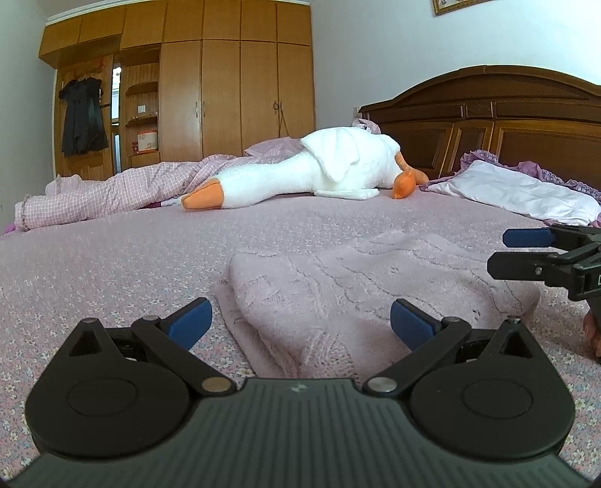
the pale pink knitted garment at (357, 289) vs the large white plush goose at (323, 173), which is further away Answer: That would be the large white plush goose.
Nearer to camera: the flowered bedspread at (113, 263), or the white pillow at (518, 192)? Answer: The flowered bedspread is closer to the camera.
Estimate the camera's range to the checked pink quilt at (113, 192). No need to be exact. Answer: Close to 79 centimetres.
